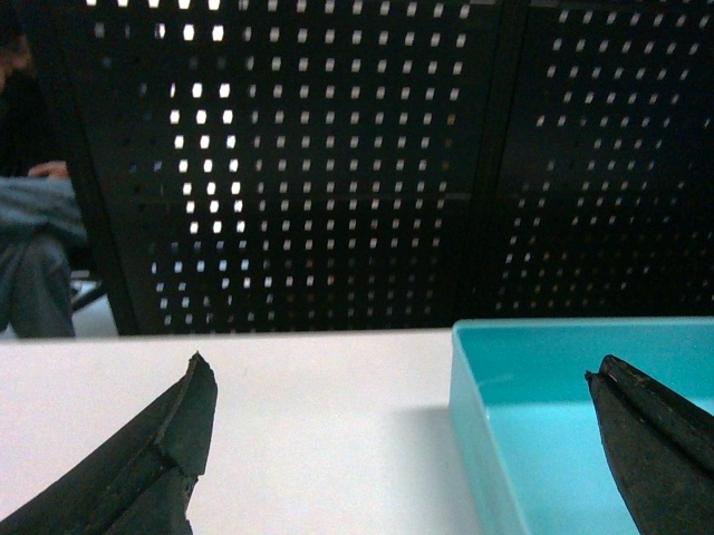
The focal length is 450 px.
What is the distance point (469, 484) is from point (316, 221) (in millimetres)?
493

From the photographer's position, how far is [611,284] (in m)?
0.907

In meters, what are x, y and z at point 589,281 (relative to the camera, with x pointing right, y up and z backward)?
(0.438, -0.007, -0.891)

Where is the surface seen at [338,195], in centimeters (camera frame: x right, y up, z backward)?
(-4.8, 13.4, -73.0)

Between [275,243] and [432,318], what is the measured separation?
331 millimetres

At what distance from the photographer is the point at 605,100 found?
2.327ft

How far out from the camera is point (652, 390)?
0.087 meters

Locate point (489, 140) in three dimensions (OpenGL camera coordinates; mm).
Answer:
(192, 219, -716)

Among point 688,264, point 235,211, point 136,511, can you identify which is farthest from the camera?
point 688,264

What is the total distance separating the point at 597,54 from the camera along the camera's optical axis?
669 mm

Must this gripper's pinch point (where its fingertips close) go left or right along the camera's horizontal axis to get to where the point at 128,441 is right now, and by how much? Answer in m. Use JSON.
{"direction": "left", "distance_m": 0.047}

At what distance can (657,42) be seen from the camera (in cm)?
67.2

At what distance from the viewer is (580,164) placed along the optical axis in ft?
2.499

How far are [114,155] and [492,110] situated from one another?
1.856 ft

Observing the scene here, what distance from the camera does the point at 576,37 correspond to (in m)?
0.651

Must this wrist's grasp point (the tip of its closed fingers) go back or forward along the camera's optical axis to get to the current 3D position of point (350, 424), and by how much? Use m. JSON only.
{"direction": "forward", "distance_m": 0.317}

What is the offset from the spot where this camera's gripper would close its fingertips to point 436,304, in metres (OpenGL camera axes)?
(0.120, -0.028, -0.751)

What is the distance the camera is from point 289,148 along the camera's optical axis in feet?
2.229

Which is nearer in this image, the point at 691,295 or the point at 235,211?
the point at 235,211

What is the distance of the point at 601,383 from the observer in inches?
3.84

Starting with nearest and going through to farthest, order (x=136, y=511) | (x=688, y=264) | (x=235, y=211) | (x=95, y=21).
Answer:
(x=136, y=511) < (x=95, y=21) < (x=235, y=211) < (x=688, y=264)

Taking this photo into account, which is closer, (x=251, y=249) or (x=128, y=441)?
(x=128, y=441)

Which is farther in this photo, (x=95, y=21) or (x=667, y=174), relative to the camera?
(x=667, y=174)

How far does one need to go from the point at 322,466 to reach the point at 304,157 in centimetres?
46.7

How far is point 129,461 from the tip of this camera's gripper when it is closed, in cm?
5.5

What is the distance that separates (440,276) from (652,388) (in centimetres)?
74.1

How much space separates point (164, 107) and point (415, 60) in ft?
1.177
